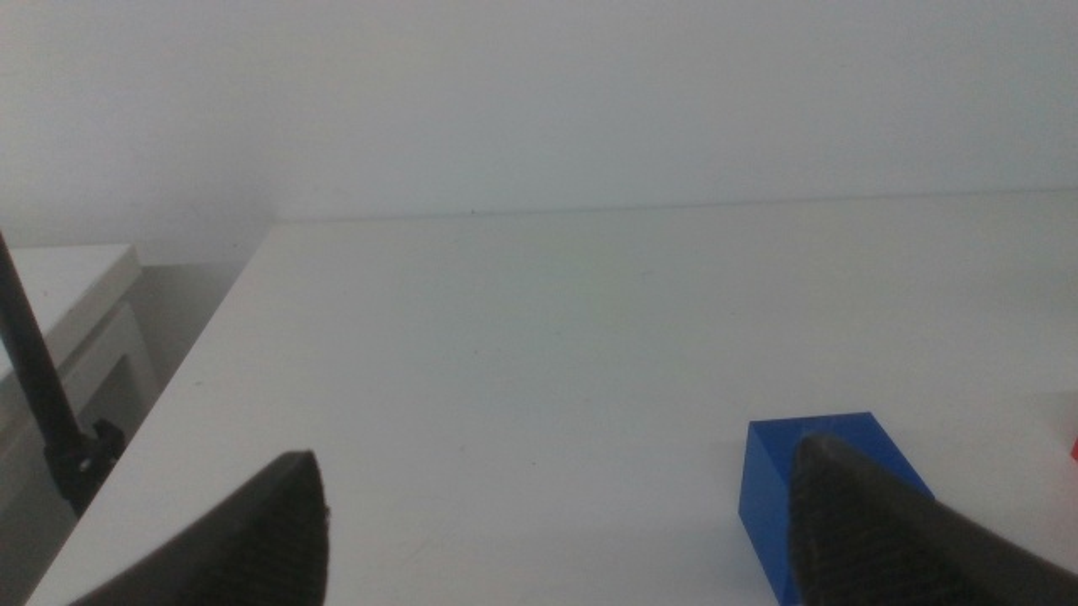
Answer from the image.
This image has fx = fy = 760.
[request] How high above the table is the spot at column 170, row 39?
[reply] 14.7 cm
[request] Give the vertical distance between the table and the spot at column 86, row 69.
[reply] 13.0 cm
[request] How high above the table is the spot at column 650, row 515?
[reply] 0.0 cm
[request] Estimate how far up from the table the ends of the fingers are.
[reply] 16.3 cm
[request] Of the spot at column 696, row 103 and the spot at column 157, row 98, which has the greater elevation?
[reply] the spot at column 157, row 98
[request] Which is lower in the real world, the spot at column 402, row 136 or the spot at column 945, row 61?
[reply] the spot at column 402, row 136
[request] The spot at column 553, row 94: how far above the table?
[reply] 9.6 cm
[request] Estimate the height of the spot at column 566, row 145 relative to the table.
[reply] 5.6 cm
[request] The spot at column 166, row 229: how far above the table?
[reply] 0.0 cm
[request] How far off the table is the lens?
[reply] 25.0 cm
